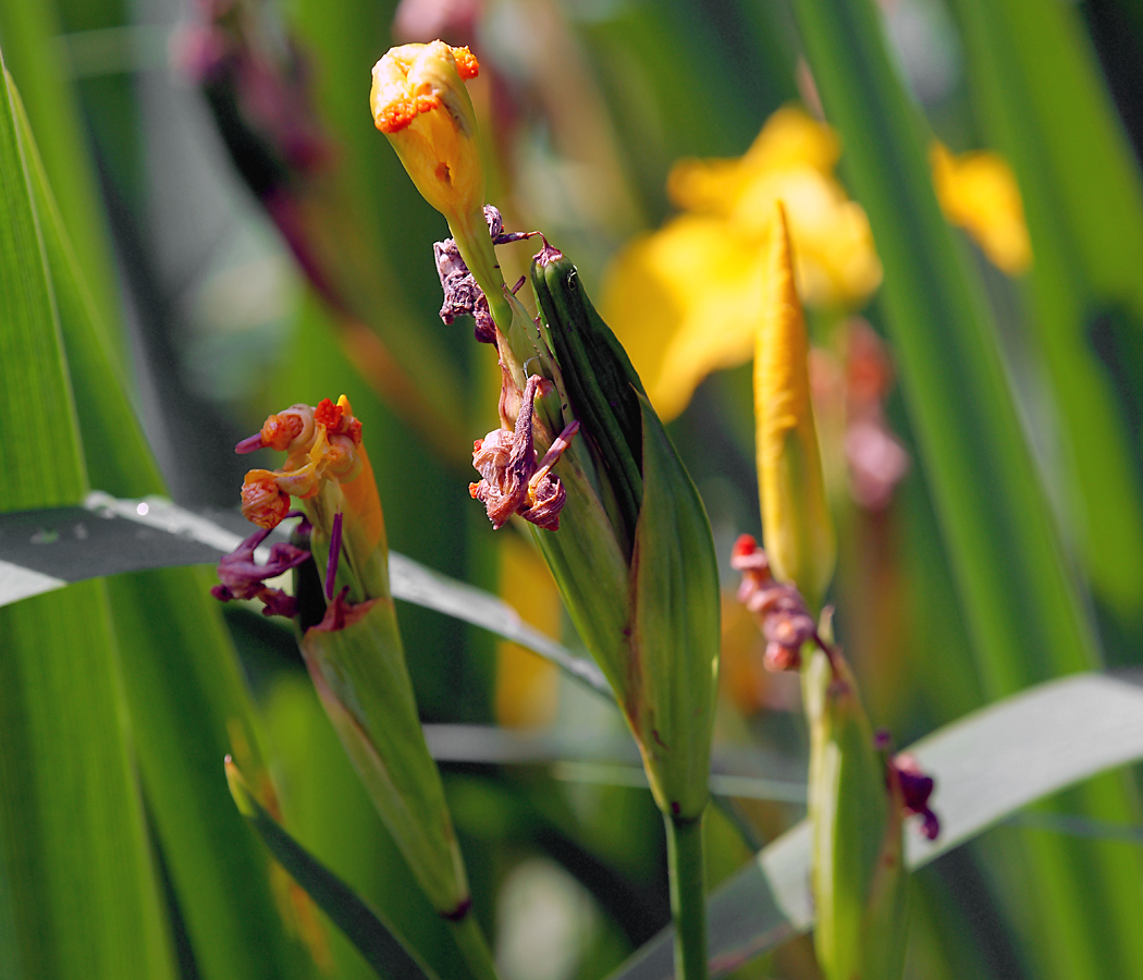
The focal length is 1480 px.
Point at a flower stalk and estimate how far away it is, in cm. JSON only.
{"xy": [358, 638], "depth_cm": 21.2}
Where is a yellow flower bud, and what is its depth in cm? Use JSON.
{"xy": [789, 431], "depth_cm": 23.6}
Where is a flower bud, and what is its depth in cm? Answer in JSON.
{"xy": [633, 542], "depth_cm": 20.6}
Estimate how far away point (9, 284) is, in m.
0.22
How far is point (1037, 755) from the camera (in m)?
0.27
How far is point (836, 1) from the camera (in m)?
0.32
